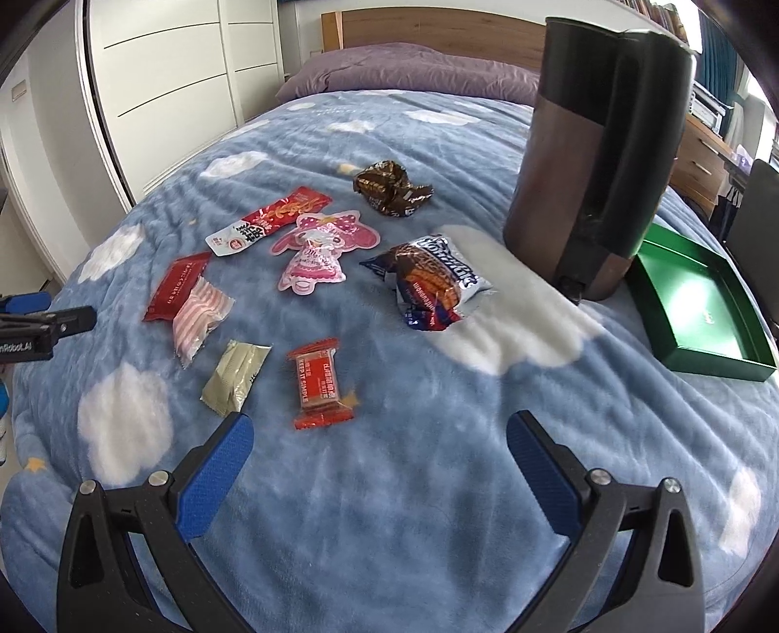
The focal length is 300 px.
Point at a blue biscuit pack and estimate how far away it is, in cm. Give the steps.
Position in the image: (431, 283)
Edges: (401, 244), (459, 320)
Apparent size = √((459 - 401)² + (320 - 244)²) = 96 px
Physical size ≈ 6.8 cm
Depth = focal length × physical size / apparent size = 300 × 6.8 / 96 = 21.2 cm
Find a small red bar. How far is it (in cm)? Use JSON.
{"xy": [319, 382], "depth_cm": 18.0}
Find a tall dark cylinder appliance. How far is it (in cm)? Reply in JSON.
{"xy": [599, 161], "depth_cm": 14.0}
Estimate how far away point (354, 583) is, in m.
0.113
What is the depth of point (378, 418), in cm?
17.1
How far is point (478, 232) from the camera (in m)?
0.262
